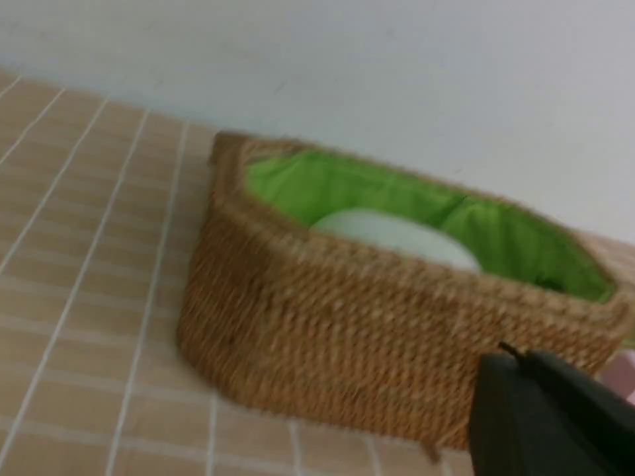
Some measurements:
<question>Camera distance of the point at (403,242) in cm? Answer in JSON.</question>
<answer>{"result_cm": 42.8}</answer>
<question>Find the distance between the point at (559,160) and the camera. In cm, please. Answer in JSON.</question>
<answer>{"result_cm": 83.2}</answer>
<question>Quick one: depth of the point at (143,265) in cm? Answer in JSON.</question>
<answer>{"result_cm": 46.1}</answer>
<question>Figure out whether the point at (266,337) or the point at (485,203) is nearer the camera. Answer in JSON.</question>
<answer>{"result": "point at (266,337)"}</answer>
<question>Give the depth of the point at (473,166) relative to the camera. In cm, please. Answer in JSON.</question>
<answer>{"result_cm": 82.3}</answer>
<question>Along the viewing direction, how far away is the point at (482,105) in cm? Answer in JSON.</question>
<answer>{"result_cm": 77.9}</answer>
